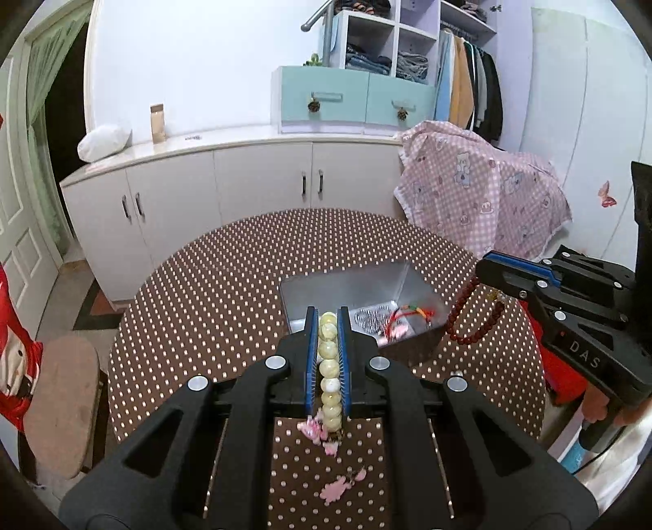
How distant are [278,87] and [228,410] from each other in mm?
1093

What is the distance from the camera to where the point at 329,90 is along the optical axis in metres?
0.86

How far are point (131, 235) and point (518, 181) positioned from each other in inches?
60.79

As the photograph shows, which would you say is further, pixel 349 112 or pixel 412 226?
pixel 349 112

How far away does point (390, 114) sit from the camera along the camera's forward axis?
3.238 ft

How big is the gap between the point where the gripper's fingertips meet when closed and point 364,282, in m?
0.14

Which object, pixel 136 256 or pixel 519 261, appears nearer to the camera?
pixel 519 261

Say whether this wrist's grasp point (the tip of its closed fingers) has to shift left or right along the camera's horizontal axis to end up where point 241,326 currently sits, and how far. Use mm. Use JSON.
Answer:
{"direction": "left", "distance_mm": 95}

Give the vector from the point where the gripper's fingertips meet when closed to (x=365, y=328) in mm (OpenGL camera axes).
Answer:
(42, -49, -136)

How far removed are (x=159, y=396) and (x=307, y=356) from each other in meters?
0.21

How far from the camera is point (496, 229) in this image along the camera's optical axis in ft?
2.32

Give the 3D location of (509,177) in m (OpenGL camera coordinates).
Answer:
(0.620, 0.257, -0.668)

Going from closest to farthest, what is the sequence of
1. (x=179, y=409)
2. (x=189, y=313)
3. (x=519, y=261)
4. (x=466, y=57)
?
(x=179, y=409), (x=519, y=261), (x=189, y=313), (x=466, y=57)

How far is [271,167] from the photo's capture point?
2.930 ft

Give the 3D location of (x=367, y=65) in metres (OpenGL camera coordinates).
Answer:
(0.170, 0.791, -0.840)

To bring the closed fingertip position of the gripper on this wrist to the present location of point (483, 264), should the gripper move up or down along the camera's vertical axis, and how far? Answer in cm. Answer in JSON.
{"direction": "up", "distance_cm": 2.7}

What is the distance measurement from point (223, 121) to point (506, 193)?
1.32 m

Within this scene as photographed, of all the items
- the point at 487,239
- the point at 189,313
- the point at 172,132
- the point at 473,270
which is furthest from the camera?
the point at 172,132

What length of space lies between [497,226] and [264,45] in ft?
4.39

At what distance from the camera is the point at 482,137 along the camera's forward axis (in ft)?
3.52

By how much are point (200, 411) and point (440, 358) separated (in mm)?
252

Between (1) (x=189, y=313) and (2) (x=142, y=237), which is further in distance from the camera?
(2) (x=142, y=237)

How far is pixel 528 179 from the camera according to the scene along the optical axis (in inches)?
27.70

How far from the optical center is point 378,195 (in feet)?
3.60

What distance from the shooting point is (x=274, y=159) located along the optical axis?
2.884 ft

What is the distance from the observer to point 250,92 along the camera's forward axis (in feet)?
3.47

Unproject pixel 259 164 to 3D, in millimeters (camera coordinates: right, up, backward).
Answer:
(-251, 324, -873)
